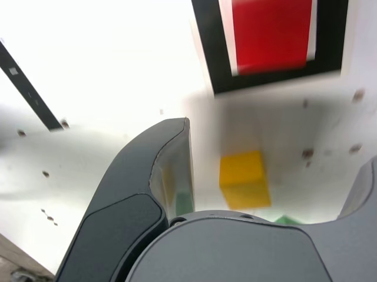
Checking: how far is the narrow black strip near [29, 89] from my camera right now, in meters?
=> approx. 0.225 meters
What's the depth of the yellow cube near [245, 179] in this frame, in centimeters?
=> approx. 20.5 centimeters
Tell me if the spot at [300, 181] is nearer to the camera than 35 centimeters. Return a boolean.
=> true
